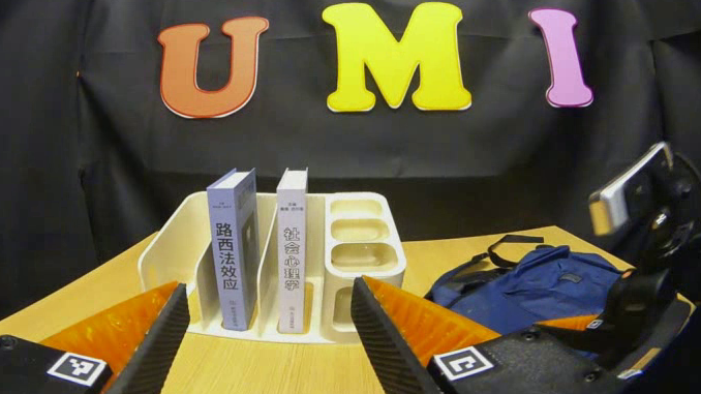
1. From the camera's point of view, is pixel (455, 332) more than 0.044 m away? True or false?
True.
2. Tell me the distance from the viewpoint to the grey-blue book at (233, 250).
Close to 0.363 m.
3. Determine whether pixel (439, 73) or the blue schoolbag at (528, 284) is closer to the camera.
The blue schoolbag at (528, 284) is closer.
4. How far away from the viewer does pixel (517, 161) sit?
0.706 m or so.
5. Based on this photo, what's the distance between the blue schoolbag at (528, 284) and pixel (439, 73)?
My estimate is 0.517 m.
6. Straight-line distance, pixel (517, 161) to the grey-blue book at (233, 250)?
Somewhere around 0.654 m.
7. What depth does the camera see pixel (523, 222) at?
The camera is 0.760 m from pixel (523, 222).
8. From this vantage point, how far off is pixel (73, 190)?
Maybe 0.642 m.
